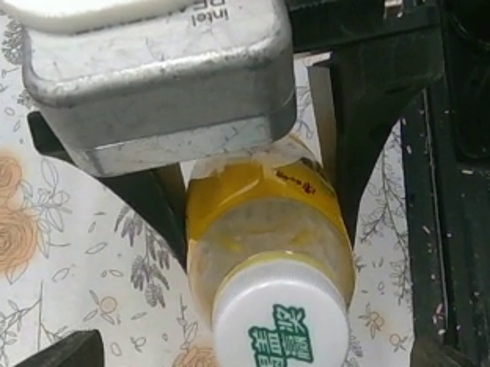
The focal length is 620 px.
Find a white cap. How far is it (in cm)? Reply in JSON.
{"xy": [280, 316], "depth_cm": 12.8}
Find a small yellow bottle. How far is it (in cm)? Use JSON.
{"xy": [255, 231], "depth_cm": 15.7}
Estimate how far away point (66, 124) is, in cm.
9.8
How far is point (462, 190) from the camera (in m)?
0.36
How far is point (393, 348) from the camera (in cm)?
33.1
